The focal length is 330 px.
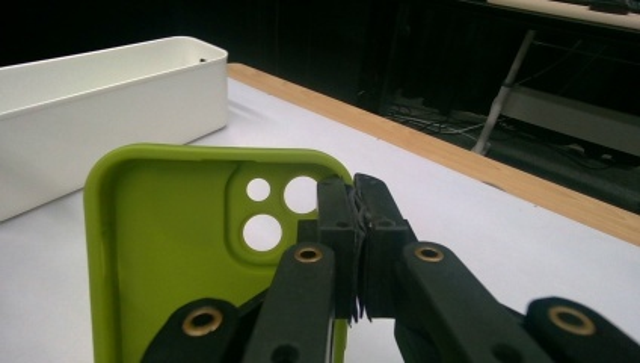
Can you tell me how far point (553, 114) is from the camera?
1.470m

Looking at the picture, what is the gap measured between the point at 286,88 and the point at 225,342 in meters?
0.581

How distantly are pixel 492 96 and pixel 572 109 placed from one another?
515mm

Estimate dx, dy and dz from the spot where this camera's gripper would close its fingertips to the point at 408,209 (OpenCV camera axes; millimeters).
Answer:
(83, 22, 225)

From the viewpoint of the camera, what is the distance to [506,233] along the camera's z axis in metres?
0.320

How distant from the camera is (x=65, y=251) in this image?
0.867 ft

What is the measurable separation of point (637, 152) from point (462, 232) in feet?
5.166

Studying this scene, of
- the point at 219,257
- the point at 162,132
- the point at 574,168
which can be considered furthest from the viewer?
the point at 574,168

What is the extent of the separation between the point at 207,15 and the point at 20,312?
1.364 metres

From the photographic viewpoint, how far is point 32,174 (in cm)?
27.8

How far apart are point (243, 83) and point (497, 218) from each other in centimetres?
42.9

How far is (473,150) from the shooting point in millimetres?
1675

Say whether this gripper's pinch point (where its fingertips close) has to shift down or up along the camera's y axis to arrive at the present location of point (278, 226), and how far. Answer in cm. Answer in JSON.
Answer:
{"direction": "down", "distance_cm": 3.5}

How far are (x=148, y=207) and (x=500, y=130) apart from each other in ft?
6.905

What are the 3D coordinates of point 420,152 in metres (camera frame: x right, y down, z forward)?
(0.142, -0.041, 0.461)

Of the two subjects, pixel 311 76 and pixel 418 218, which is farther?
pixel 311 76

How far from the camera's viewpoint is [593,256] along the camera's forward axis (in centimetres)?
30.4

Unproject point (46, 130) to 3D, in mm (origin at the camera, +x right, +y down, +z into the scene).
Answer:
(-227, -42, 270)

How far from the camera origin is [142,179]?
0.100 m

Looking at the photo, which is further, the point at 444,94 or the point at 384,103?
the point at 444,94

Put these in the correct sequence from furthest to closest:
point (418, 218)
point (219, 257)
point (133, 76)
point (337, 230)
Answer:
point (133, 76) > point (418, 218) > point (219, 257) > point (337, 230)

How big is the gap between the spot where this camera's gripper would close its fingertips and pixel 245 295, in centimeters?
5.2

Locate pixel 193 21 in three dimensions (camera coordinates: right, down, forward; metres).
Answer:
(-0.504, -0.639, 1.312)

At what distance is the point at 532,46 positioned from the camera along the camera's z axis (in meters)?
1.478

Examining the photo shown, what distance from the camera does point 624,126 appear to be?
52.59 inches

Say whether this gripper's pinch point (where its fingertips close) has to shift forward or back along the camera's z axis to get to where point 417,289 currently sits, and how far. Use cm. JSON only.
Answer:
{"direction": "back", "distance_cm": 5.0}
